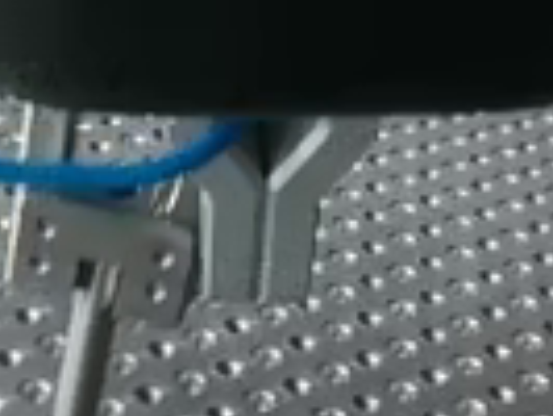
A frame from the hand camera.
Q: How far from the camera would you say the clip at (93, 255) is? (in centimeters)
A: around 20.0 cm
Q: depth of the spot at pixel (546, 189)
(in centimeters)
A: around 49.3 cm
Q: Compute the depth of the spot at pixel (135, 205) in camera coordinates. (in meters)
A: around 0.198 m
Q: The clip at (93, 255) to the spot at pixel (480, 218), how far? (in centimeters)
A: around 28.7 cm
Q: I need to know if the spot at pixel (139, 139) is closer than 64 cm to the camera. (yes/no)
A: yes
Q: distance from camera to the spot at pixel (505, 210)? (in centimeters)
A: around 47.7 cm
